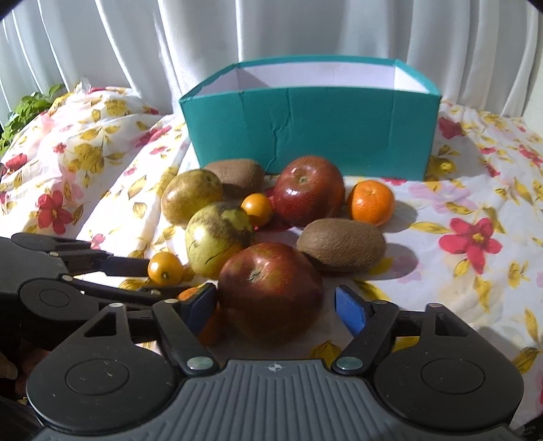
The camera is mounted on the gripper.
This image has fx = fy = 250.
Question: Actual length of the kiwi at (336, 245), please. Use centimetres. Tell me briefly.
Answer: In the real world, the longest dimension of the kiwi at (336, 245) is about 6.8 cm.

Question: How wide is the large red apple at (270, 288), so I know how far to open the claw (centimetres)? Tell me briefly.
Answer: The physical width of the large red apple at (270, 288) comes out to 5.7 cm.

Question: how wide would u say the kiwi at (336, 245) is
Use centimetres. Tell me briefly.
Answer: A gripper closing on the kiwi at (336, 245) needs an opening of about 3.9 cm.

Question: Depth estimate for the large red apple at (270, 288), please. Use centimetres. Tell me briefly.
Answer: The large red apple at (270, 288) is at a depth of 12.2 cm.

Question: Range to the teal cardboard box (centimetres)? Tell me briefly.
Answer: The teal cardboard box is at a depth of 21.8 cm.

